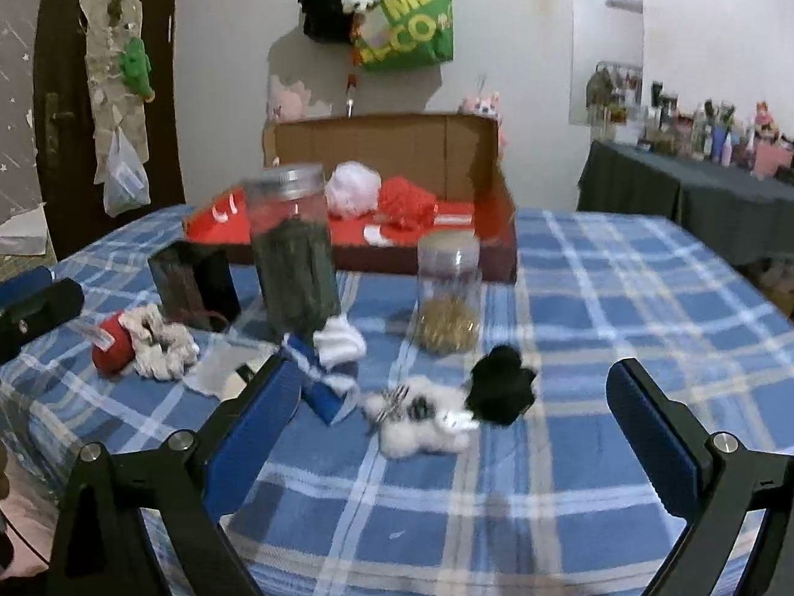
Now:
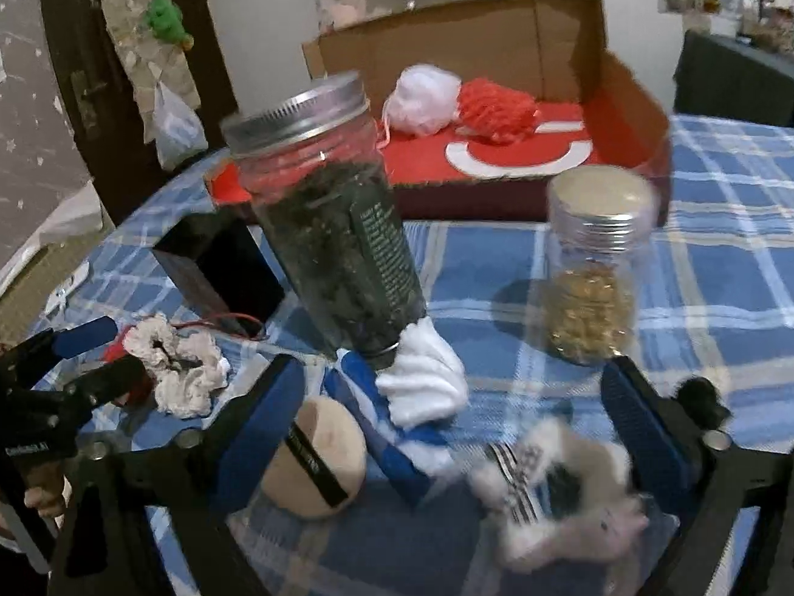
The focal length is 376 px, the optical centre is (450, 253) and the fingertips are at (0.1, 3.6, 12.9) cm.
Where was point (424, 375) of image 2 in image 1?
[341, 333]
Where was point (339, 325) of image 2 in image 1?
[287, 321]
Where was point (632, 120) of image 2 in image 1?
[501, 212]
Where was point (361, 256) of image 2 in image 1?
[310, 272]
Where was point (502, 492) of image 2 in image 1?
[384, 408]
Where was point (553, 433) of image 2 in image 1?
[418, 380]
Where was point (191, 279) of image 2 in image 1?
[179, 282]
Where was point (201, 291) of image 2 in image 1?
[185, 292]
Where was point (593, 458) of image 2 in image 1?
[443, 392]
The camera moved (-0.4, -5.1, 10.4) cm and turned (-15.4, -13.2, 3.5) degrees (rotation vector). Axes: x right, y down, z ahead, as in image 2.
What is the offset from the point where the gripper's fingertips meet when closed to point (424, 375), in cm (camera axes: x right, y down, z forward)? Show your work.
Match in image 1: (341, 333)
Lens distortion: small
Corrected for the turn = (341, 333) rotated by (15.4, 13.2, -3.5) degrees = (434, 233)
Shift in y = 233 − 375 = -142 px
Pixels from centre = 233 − 253 = -20 px
Depth = (focal length × move down − pixels from centre × move ahead) / shift = (376 × (-5.1) − (-20) × 10.4) / (-142) = (-1917.6 − (-208)) / (-142) = -1709.6 / (-142) = 12.0 cm
Right of the camera = (x − centre x) × depth / focal length = (424 − 450) × 12.0 / 376 = -0.8 cm
Down from the camera = (y − centre y) × depth / focal length = (375 − 253) × 12.0 / 376 = 3.9 cm
Offset = (right, down, depth) − fingertips = (-0.8, 3.9, 12.0) − (0.1, 3.6, 12.9) = (-0.9, 0.3, -0.9) cm
Between the fingers? yes
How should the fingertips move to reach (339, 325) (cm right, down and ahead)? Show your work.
Match in image 1: (287, 321)
Lens distortion: small
Corrected for the turn = (287, 321) rotated by (15.4, 13.2, -3.5) degrees = (385, 224)
Shift in y = 224 − 325 = -101 px
Pixels from centre = 224 − 253 = -29 px
Depth = (focal length × move down − pixels from centre × move ahead) / shift = (376 × (-5.1) − (-29) × 10.4) / (-101) = (-1917.6 − (-301.6)) / (-101) = -1616 / (-101) = 16.0 cm
Right of the camera ≈ -5.0 cm
Down from the camera ≈ 3.2 cm
Offset = (right, down, depth) − fingertips = (-5.0, 3.2, 16.0) − (0.1, 3.6, 12.9) = (-5.1, -0.4, 3.1) cm
Between the fingers? no
